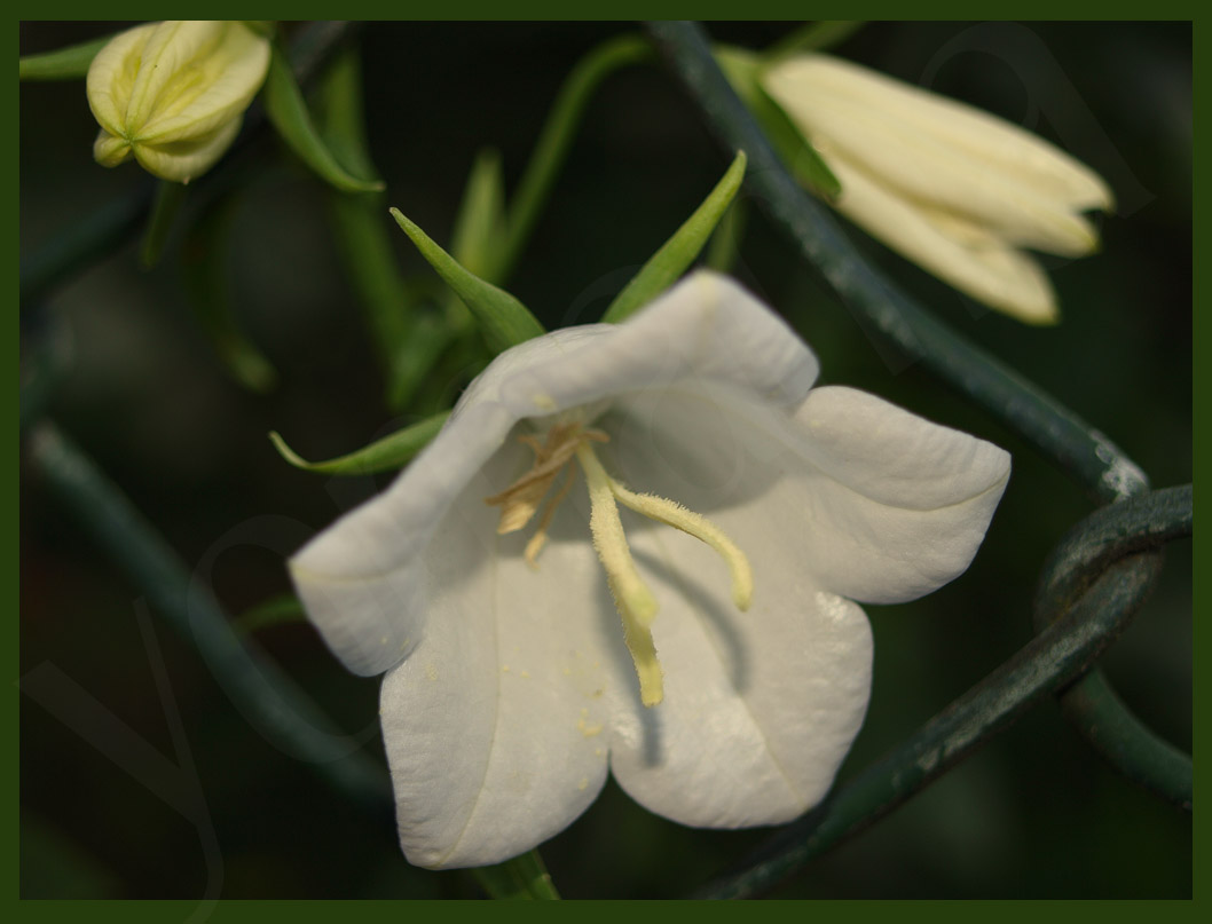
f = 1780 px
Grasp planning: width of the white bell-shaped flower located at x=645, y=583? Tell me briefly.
Close to 3.6 centimeters.
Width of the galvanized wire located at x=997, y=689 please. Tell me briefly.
Somewhere near 0.3 centimeters.
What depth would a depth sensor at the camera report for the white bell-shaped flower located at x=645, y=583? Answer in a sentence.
Its depth is about 10.6 centimeters.
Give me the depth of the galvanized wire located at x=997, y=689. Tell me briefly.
Close to 9.7 centimeters.
